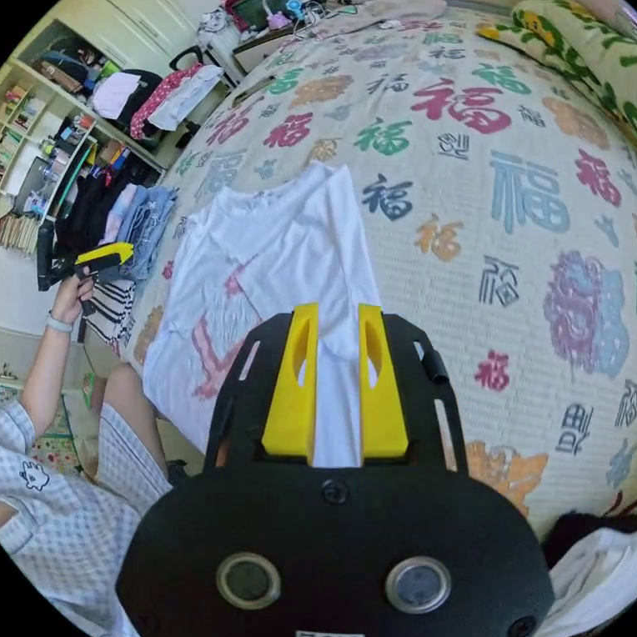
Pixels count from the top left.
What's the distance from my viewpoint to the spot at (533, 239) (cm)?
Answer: I'd say 20 centimetres.
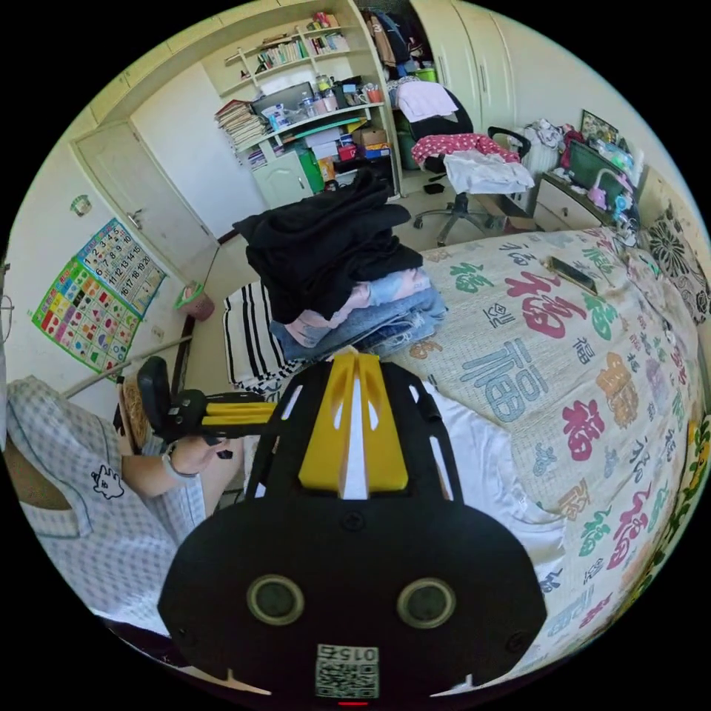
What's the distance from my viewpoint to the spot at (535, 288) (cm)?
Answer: I'd say 35 centimetres.
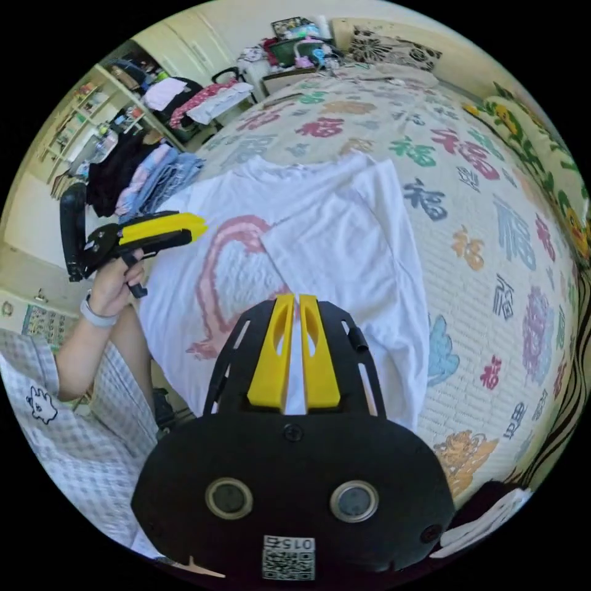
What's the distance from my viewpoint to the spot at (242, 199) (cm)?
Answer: I'd say 27 centimetres.
